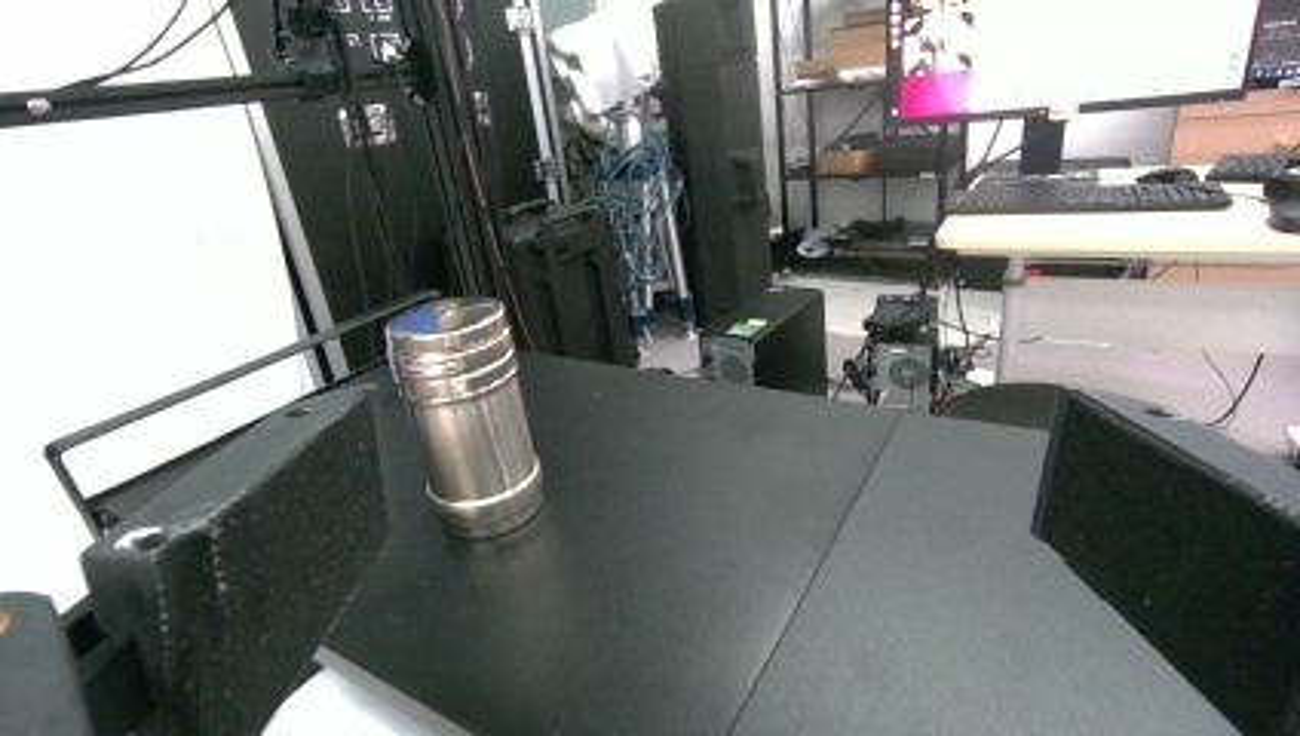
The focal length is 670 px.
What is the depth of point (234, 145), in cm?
160.8
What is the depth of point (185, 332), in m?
1.567
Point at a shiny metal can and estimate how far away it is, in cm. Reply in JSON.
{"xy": [452, 363], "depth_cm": 21.1}
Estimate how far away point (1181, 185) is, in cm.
116.8
